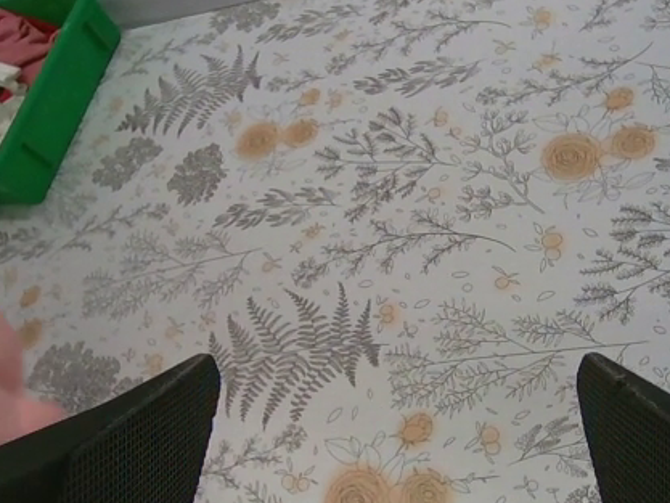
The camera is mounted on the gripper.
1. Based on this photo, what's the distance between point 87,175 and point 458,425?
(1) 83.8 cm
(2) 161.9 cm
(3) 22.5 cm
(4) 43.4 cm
4
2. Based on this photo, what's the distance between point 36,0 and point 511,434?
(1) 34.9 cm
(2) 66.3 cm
2
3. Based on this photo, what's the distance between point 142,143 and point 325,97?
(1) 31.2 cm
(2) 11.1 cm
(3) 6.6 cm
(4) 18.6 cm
4
